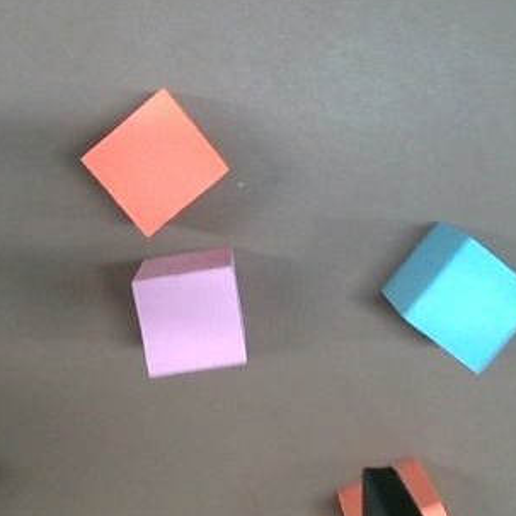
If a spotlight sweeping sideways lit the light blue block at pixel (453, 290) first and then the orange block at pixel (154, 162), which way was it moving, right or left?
Left
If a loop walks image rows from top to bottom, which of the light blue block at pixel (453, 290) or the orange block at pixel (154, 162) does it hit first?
The orange block
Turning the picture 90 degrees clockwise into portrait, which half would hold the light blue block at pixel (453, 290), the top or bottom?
Bottom
